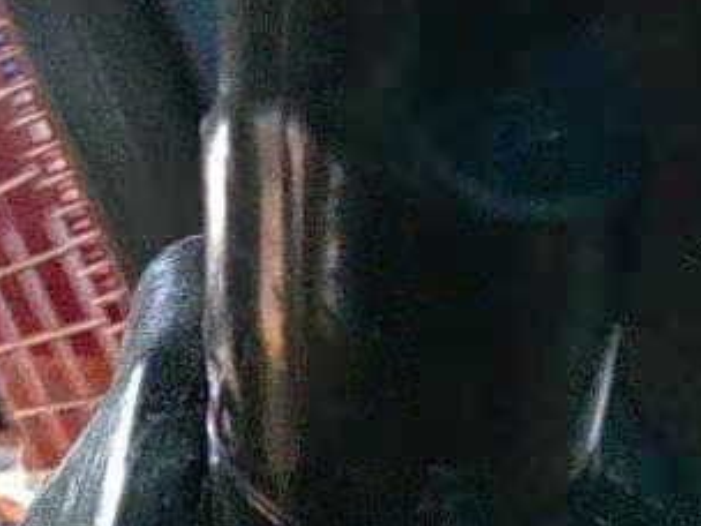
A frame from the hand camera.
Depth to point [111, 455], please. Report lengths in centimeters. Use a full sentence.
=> The camera sees point [111, 455] at a depth of 6.3 centimeters.
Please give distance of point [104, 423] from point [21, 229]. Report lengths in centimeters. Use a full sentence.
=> As the crow flies, point [104, 423] to point [21, 229] is 53.5 centimeters.
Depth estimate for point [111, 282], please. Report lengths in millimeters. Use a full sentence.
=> Relative to the camera, point [111, 282] sits at a depth of 562 millimeters.
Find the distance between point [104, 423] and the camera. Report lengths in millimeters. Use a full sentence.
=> Seen from the camera, point [104, 423] lies at a depth of 67 millimeters.
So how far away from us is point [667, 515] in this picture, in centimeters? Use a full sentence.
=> From the viewpoint of this photo, point [667, 515] is 6.2 centimeters away.
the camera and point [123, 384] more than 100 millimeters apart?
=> no
